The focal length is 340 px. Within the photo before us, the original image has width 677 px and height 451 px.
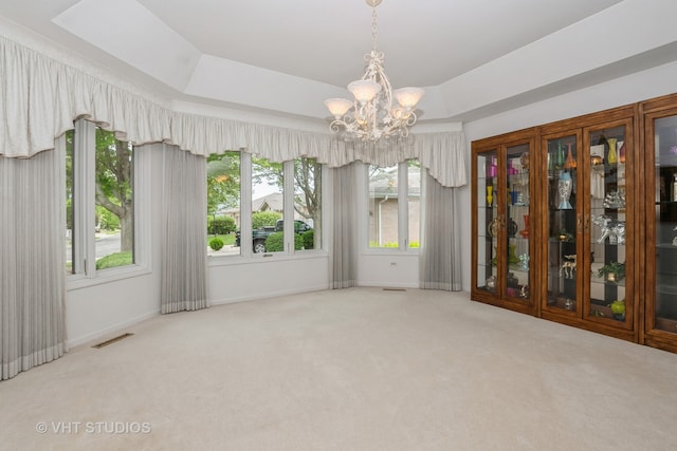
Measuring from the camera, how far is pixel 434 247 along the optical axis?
17.2 feet

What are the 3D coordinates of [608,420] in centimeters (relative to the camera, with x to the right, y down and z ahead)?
(154, 111, 191)

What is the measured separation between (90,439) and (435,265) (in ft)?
14.8

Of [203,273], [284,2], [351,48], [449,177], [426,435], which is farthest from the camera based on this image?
[449,177]

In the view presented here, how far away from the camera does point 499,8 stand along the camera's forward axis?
2.84 meters

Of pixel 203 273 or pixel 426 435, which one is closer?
pixel 426 435

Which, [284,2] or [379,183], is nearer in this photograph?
[284,2]

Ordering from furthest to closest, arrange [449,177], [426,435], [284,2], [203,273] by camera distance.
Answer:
[449,177] > [203,273] > [284,2] > [426,435]

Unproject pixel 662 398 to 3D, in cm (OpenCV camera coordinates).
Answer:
(205, 110, 213)

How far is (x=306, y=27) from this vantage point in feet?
10.3

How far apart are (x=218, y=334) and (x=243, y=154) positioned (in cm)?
253

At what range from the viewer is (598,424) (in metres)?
1.88

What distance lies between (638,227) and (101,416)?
4.35 metres

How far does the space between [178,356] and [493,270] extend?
149 inches

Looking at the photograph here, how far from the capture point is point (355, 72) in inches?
160

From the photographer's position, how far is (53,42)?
108 inches

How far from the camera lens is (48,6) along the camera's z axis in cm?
234

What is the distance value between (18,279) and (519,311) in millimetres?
4853

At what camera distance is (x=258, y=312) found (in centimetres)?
411

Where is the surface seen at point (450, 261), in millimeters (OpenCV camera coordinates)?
(1723, 555, 5184)

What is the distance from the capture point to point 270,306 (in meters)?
4.35

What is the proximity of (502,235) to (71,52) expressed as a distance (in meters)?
4.84

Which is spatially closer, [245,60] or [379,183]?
[245,60]
